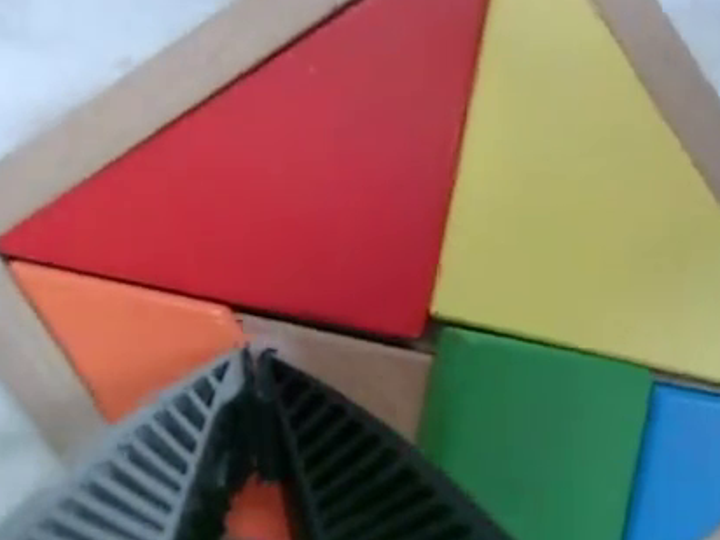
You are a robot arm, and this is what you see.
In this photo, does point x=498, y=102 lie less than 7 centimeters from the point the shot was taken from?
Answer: No.
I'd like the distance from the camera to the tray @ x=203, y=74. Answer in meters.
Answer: 0.120 meters.
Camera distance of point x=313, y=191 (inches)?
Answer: 4.8 inches.
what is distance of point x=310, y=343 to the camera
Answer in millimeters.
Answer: 126 millimeters.
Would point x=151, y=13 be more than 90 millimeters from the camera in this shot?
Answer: Yes.
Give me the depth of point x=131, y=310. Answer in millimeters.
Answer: 122 millimeters.
